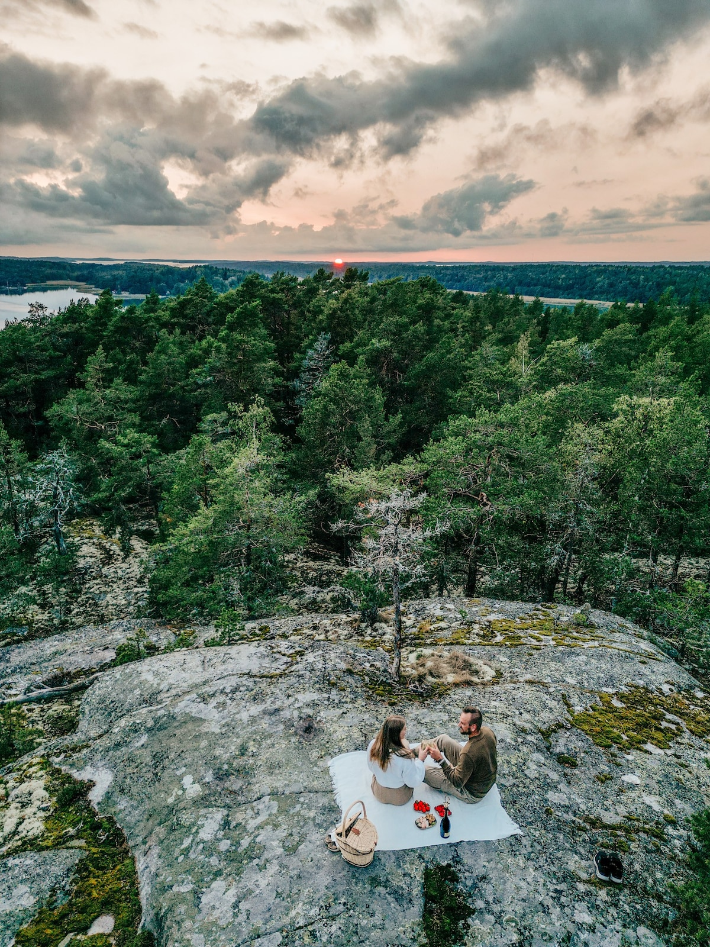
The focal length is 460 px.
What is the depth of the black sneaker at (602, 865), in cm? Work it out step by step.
Edges: (601, 850), (603, 880)
True size across the line of sight ~ 34.9 cm
Apparent size = sqrt((603 - 601)**2 + (880 - 850)**2) = 30 px
Depth = focal length * true size / apparent size = 460 * 34.9 / 30 = 535.1 cm
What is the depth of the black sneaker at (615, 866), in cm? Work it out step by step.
Edges: (615, 853), (613, 882)
True size across the line of sight ~ 33.4 cm
Apparent size = sqrt((615 - 613)**2 + (882 - 853)**2) = 29 px
Depth = focal length * true size / apparent size = 460 * 33.4 / 29 = 529.8 cm
